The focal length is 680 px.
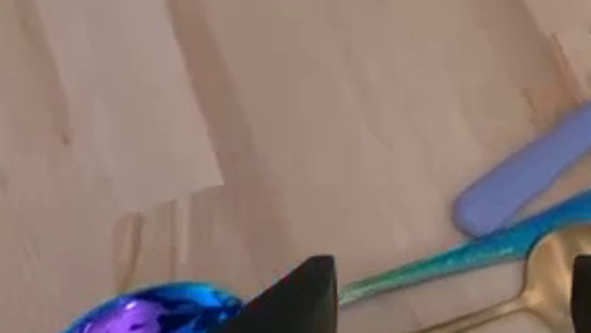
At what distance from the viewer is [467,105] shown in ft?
0.844

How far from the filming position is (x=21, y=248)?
24.9cm

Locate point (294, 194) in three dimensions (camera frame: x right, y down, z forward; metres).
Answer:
(0.001, 0.010, 0.250)

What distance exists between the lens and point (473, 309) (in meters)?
0.234

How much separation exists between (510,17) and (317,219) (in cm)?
11.5

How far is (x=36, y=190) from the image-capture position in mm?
255

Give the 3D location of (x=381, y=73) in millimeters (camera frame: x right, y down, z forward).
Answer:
(34, -36, 263)

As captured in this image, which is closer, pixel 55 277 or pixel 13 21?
pixel 55 277

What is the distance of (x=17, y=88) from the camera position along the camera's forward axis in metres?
0.268

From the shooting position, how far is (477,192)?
0.796ft

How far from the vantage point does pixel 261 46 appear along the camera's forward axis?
0.268 metres

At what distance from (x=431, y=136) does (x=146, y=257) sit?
0.112m

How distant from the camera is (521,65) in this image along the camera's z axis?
261 millimetres

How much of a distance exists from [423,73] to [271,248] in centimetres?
8.9

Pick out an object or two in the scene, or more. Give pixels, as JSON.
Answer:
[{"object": "gold spoon", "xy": [560, 269]}]

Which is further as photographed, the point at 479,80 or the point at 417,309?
the point at 479,80
